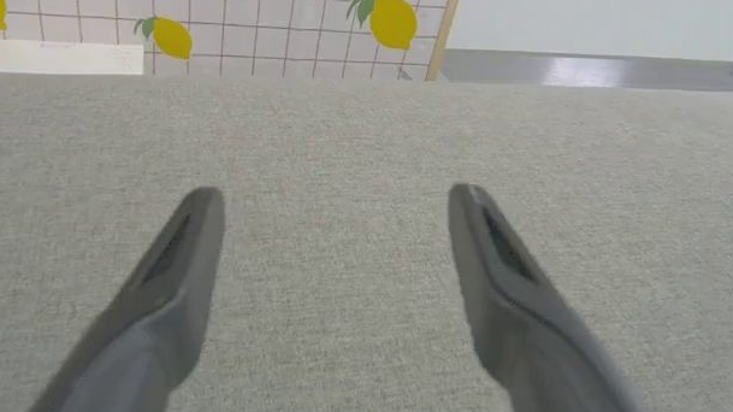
Guess how far the surface at (502,160) is from the lens. In mm, please. A rough figure will do. Leave out the unit.
Answer: 335
Is the surface at (374,401) nearer than 120 millimetres to the camera or not?
Answer: No.
Would you say the surface at (132,159) lies more than 200 millimetres from where the camera is?
Answer: Yes.
Depth reading at the surface at (288,407) (mm)? A rough figure will do. Leave out the unit.
Answer: 189
